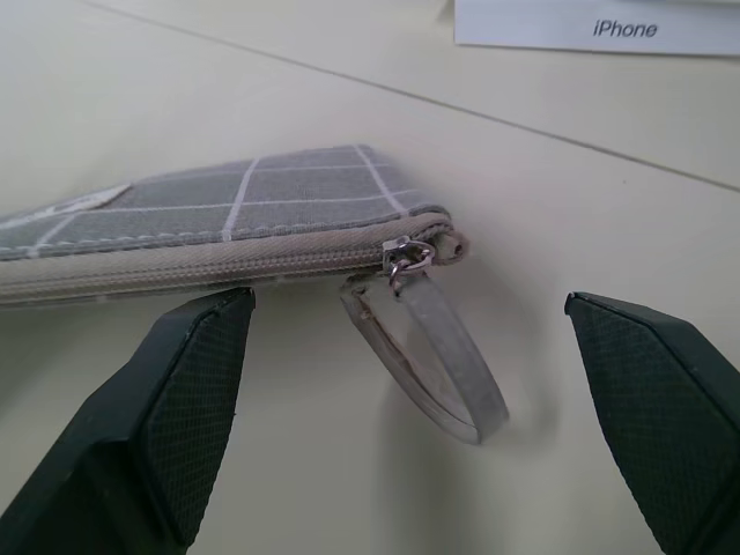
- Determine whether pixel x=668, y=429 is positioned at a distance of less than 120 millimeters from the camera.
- yes
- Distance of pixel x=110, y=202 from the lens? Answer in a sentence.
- The camera is 122 millimeters from pixel x=110, y=202.
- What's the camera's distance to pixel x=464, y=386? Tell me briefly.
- Close to 92 millimeters.
